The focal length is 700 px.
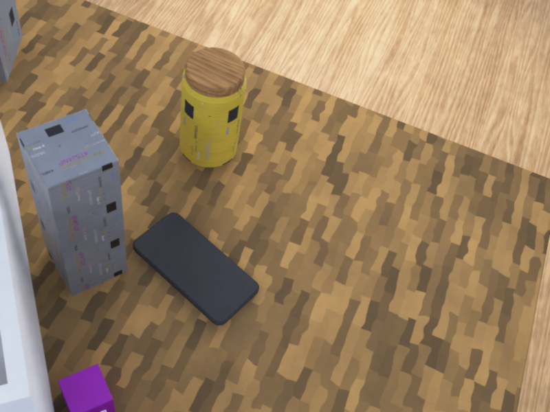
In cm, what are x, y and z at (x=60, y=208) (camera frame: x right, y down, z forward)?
(-19.4, 0.2, 63.5)

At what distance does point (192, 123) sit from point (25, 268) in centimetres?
25.2

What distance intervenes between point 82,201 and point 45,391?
7.00 inches

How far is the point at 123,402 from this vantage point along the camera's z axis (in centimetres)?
71.5

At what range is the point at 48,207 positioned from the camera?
25.36 inches

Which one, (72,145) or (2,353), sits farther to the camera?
(2,353)

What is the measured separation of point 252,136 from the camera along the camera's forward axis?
0.936m

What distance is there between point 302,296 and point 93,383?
254 mm

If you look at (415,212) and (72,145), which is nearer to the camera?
(72,145)

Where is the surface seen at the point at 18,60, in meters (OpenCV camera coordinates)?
(-0.350, -0.198, 0.955)

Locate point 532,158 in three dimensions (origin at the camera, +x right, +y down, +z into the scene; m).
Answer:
(0.692, -0.127, 1.885)

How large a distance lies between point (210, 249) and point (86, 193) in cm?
21.4

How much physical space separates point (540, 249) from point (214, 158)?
16.96 inches

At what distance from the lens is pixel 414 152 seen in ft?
3.145

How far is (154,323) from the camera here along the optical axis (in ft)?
2.520

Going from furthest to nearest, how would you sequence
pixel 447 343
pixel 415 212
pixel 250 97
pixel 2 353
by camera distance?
pixel 250 97 > pixel 415 212 > pixel 447 343 > pixel 2 353

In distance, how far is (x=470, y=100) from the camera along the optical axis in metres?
1.979

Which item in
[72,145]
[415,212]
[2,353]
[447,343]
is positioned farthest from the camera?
[415,212]

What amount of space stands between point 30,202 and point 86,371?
24.5cm

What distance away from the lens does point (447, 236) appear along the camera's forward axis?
88.7 centimetres

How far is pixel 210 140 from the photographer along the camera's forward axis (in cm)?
84.6

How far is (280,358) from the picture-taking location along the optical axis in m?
0.765

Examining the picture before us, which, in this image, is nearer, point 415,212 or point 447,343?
point 447,343
